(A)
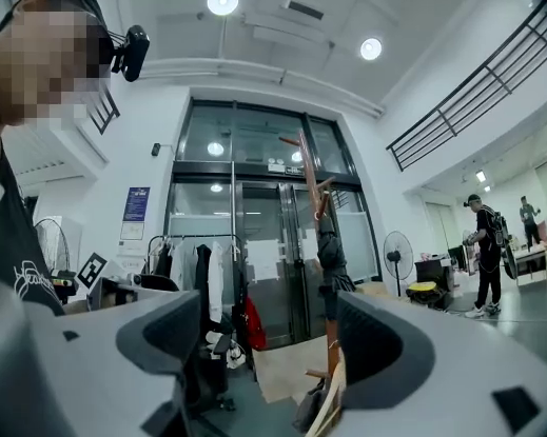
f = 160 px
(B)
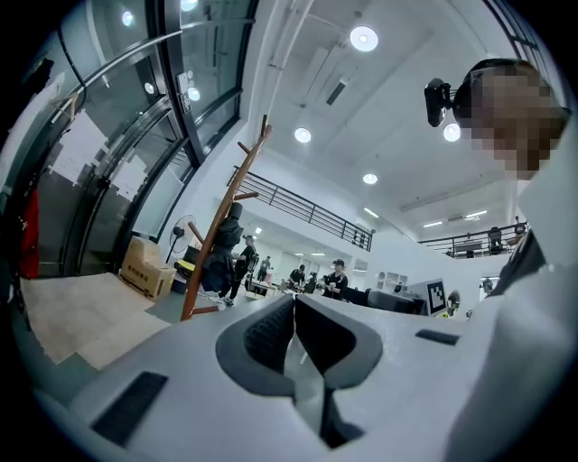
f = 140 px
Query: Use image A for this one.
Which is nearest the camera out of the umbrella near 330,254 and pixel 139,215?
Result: The umbrella near 330,254.
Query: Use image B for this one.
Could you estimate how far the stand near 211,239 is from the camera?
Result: 0.38 meters.
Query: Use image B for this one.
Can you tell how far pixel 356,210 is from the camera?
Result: 5.45 meters.
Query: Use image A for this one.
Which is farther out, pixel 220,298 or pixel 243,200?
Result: Pixel 243,200.
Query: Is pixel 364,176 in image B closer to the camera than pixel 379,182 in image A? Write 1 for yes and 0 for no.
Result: 0
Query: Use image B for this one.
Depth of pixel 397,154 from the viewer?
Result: 3.44 meters.
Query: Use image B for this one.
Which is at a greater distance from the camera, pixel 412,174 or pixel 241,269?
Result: Pixel 412,174.
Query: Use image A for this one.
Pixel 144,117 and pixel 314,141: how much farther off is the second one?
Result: 1.19 meters.
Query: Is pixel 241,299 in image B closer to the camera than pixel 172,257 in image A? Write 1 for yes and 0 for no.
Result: 0
